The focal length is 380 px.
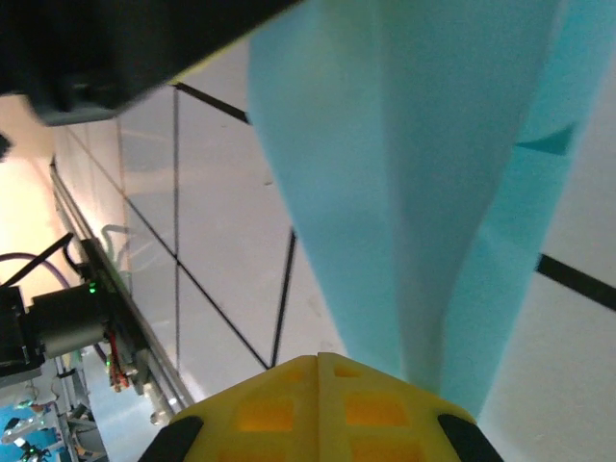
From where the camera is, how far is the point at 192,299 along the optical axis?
0.220 m

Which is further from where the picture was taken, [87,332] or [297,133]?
[87,332]

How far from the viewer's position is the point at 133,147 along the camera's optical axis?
0.814 ft

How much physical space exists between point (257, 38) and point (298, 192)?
5.3 centimetres

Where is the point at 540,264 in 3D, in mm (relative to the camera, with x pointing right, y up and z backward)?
(45, -6, -73)

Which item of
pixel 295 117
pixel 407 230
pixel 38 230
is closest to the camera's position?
pixel 407 230

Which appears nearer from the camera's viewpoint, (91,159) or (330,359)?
(330,359)

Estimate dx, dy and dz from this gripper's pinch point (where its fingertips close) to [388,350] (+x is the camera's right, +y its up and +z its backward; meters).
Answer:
(0.021, 0.001, -0.016)

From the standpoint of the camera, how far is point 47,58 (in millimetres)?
67

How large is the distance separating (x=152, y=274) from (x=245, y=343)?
0.129 metres

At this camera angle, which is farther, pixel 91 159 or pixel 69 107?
pixel 91 159

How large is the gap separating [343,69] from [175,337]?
0.727 ft

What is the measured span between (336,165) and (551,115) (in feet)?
0.182

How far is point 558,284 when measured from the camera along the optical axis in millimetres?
71

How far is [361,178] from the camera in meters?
0.103

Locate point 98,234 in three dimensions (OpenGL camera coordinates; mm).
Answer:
(-219, 1, -395)

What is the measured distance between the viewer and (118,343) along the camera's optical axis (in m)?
0.371

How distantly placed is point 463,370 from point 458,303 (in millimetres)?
17

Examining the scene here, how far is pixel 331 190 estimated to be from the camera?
0.113 meters

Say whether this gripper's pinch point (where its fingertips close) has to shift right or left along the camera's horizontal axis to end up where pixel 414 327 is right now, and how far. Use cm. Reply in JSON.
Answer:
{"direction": "right", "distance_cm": 2.6}

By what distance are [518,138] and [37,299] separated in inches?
16.36

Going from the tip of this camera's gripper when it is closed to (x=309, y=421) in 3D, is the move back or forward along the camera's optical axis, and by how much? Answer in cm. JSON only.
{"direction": "back", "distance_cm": 3.1}

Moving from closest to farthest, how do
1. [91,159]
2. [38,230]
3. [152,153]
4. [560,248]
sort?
[560,248] < [152,153] < [91,159] < [38,230]

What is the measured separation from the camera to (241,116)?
14.2cm

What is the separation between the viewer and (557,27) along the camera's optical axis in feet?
0.207

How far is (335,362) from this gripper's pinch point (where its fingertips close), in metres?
0.012

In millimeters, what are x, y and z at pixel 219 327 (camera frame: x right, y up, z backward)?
(-46, -48, -198)
